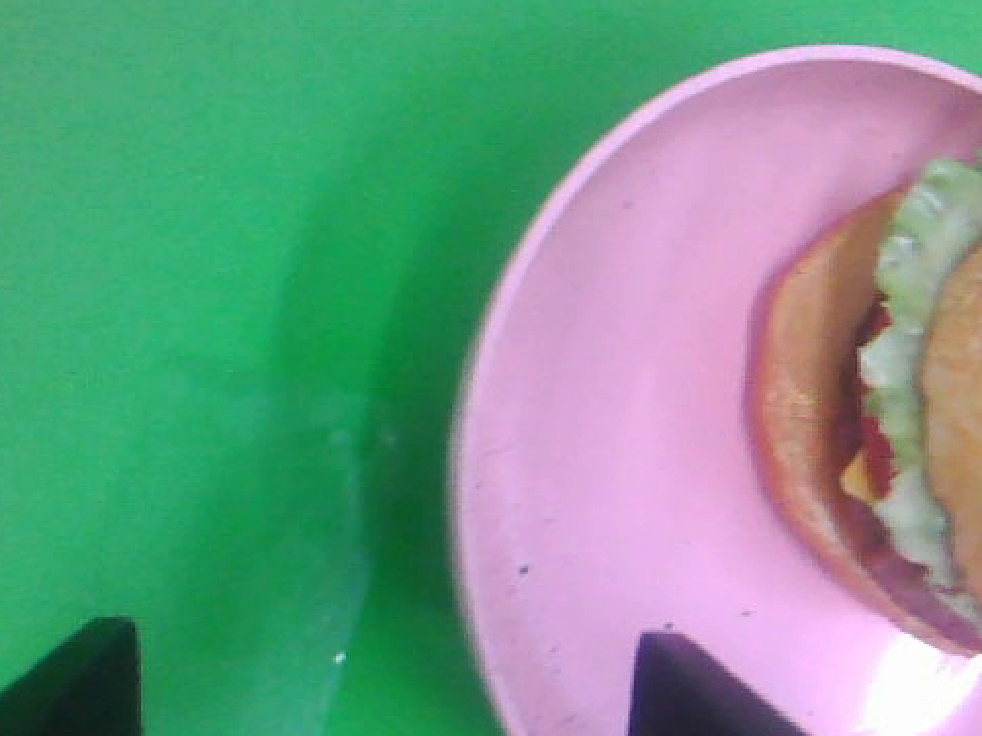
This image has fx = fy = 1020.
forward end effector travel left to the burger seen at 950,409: 9 cm
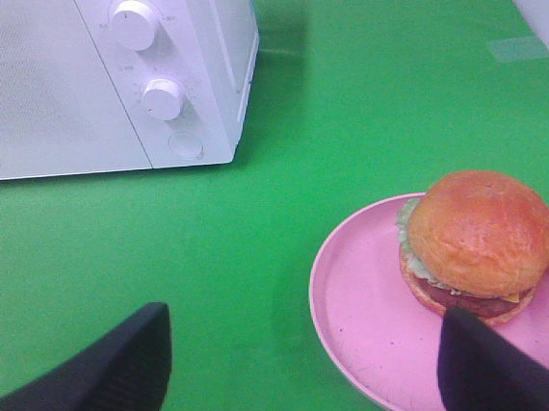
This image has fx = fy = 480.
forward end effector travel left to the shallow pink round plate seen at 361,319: 24 cm
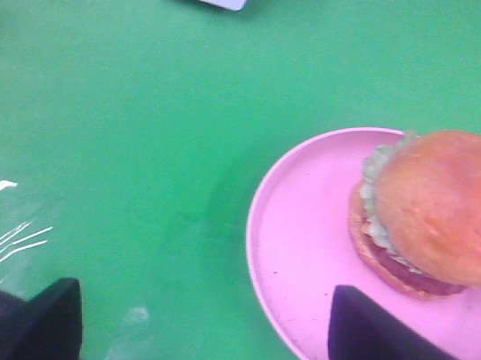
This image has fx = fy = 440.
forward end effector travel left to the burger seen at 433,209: 13 cm
